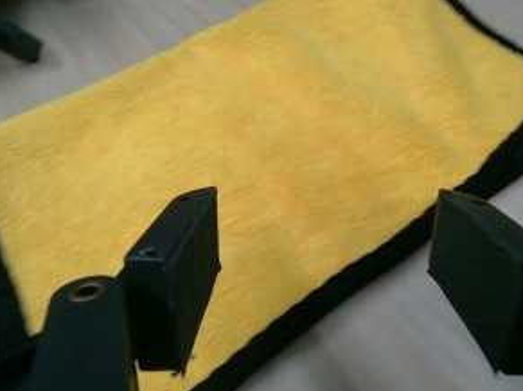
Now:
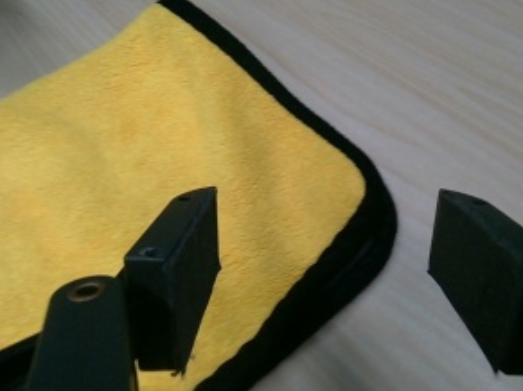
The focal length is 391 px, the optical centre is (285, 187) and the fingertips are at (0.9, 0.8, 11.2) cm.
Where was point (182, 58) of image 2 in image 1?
out of view
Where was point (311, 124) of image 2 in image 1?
[498, 38]
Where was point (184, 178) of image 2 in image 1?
[395, 72]
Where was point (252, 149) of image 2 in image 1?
[450, 53]
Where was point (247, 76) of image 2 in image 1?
out of view
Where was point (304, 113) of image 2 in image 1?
[490, 30]
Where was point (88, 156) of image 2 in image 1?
[315, 55]
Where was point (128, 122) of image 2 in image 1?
[337, 35]
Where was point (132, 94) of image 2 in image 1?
[336, 16]
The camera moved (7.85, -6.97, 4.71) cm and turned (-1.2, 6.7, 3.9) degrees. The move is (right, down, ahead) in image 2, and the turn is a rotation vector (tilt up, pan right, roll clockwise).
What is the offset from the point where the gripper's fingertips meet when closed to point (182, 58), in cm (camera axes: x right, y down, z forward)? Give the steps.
Match in image 1: out of view, so can't triangulate
Depth ~ 20.3 cm
Right of the camera = (x - centre x) * depth / focal length = (182 - 285) * 20.3 / 391 = -5.3 cm
Down from the camera = (y - centre y) * depth / focal length = (58 - 187) * 20.3 / 391 = -6.7 cm
From the fingertips = (right, down, depth) - fingertips = (-5.3, -6.7, 20.3) - (0.9, 0.8, 11.2) = (-6.2, -7.5, 9.1) cm
If I closed now, would that point be between the fingertips? no
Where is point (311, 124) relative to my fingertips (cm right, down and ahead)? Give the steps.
Match in image 1: (498, 38)
Lens distortion: small
Without the rotation = (498, 38) rotated by (1.2, -6.7, -3.9) degrees = (433, 25)
Parallax in x = 433 - 311 = 122 px
Pixels from centre = 433 - 285 = 148 px
Depth = (focal length * move right - pixels from centre * move ahead) / parallax = (391 * 7.85 - 148 * 4.71) / 122 = (3069.35 - 697.08) / 122 = 2372.27 / 122 = 19.4 cm
Right of the camera = (x - centre x) * depth / focal length = (311 - 285) * 19.4 / 391 = 1.3 cm
Down from the camera = (y - centre y) * depth / focal length = (124 - 187) * 19.4 / 391 = -3.1 cm
From the fingertips = (right, down, depth) - fingertips = (1.3, -3.1, 19.4) - (0.9, 0.8, 11.2) = (0.4, -3.9, 8.2) cm
If I closed now, would that point be between the fingertips? no
